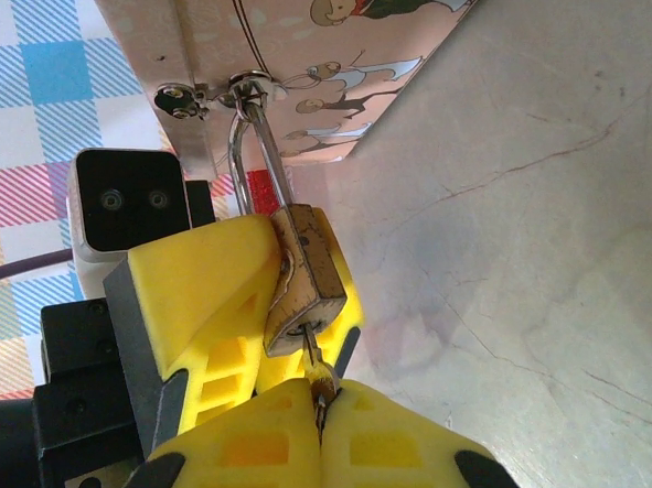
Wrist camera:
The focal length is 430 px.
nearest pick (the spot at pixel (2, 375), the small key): the small key
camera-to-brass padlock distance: 92 millimetres
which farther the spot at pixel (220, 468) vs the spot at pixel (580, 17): the spot at pixel (580, 17)
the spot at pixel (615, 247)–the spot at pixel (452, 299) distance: 71 millimetres
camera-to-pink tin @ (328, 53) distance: 113 millimetres
